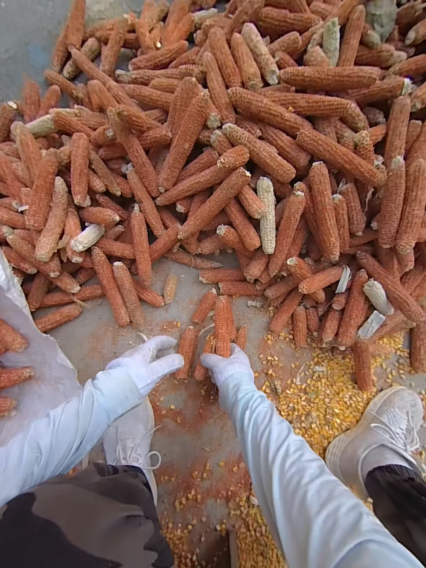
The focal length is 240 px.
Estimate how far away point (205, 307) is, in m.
0.559
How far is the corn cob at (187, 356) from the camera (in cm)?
55.8
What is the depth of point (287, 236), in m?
0.458
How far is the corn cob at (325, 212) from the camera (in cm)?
44.3
